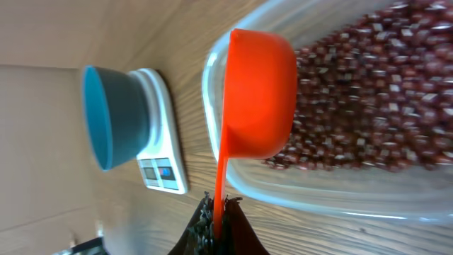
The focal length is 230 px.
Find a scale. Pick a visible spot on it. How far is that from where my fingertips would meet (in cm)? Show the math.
Where the fingertips would meet: at (224, 210), depth ≈ 9.5 cm
Scale: at (159, 159), depth ≈ 39.2 cm
Ahead = object depth - fingertip depth = 39.2 - 9.5 = 29.7 cm
Right of the fingertips ≈ -11.1 cm
Down from the fingertips ≈ 2.1 cm
Total distance = √(ahead² + right² + down²) = √(29.7² + (-11.1)² + 2.1²) = 31.8 cm
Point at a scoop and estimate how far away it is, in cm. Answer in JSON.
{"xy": [260, 88], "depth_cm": 9.2}
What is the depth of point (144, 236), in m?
0.574
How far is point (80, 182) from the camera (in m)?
1.029
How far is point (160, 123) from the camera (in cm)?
36.2
